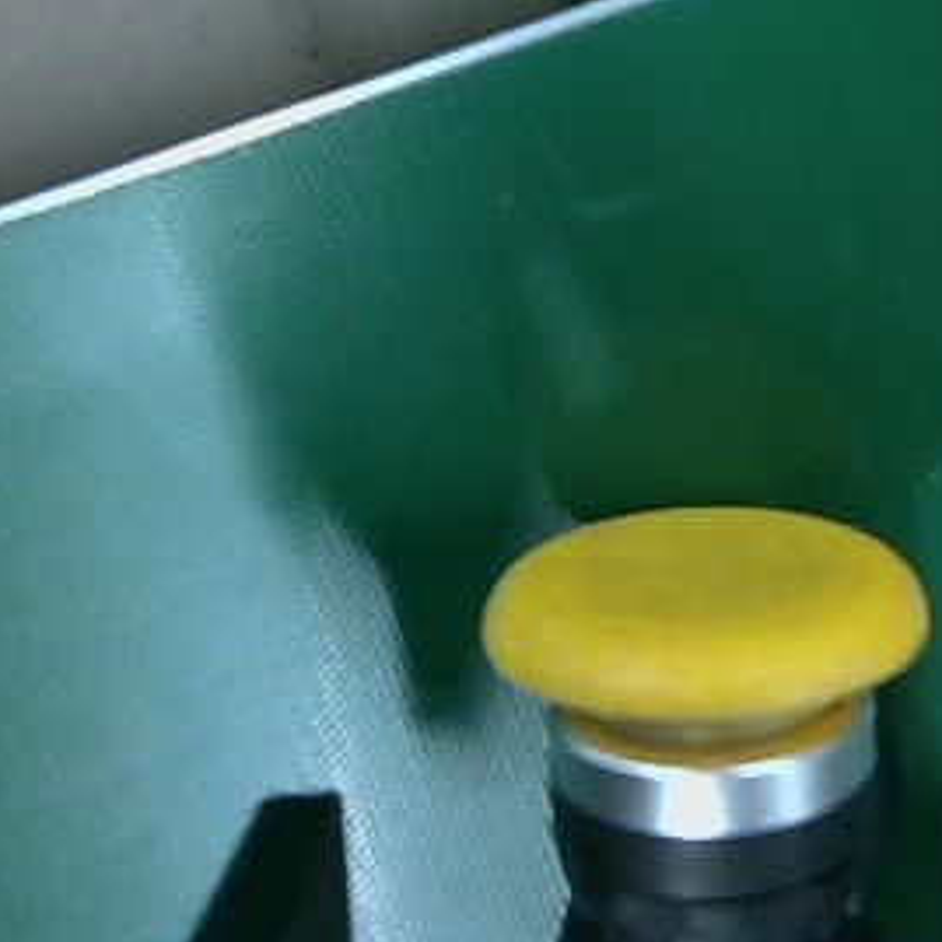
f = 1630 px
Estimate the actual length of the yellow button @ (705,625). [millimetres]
39 millimetres end to end.
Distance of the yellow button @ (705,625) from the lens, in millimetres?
138 millimetres or so.
